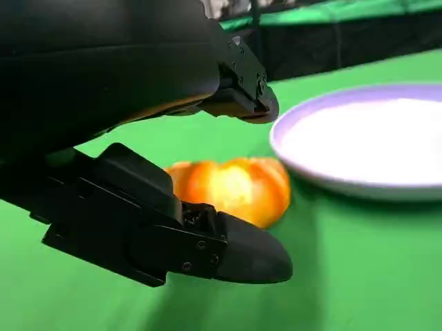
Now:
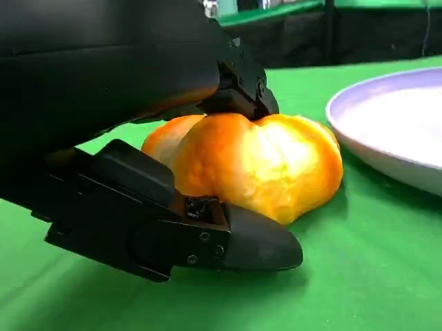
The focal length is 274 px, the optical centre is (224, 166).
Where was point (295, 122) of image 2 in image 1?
[254, 161]
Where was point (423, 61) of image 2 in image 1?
[337, 74]
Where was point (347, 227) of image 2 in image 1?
[300, 228]
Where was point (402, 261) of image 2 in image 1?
[335, 243]
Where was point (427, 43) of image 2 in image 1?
[340, 51]
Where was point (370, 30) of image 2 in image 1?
[293, 43]
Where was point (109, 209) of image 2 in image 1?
on the gripper
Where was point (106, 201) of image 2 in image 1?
on the gripper
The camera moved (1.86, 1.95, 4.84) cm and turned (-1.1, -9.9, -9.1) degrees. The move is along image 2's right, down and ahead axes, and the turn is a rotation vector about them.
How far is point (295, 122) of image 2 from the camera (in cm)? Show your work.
In image 1: (254, 161)
Lens distortion: small
With the camera's turn undone = (254, 161) rotated by (1.1, 9.9, 9.1) degrees = (304, 164)
Parallax in y = 164 - 122 = 42 px
Pixels from centre = 164 - 166 = -2 px
Depth = (focal length * move down - pixels from centre * move ahead) / parallax = (274 * 1.95 - (-2) * 4.84) / 42 = (534.3 - (-9.68)) / 42 = 543.98 / 42 = 13.0 cm
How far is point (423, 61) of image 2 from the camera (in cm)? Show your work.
In image 1: (337, 74)
Lens distortion: small
With the camera's turn undone = (337, 74) rotated by (1.1, 9.9, 9.1) degrees = (414, 84)
Parallax in y = 84 - 61 = 23 px
Pixels from centre = 84 - 166 = -82 px
Depth = (focal length * move down - pixels from centre * move ahead) / parallax = (274 * 1.95 - (-82) * 4.84) / 23 = (534.3 - (-396.88)) / 23 = 931.18 / 23 = 40.5 cm
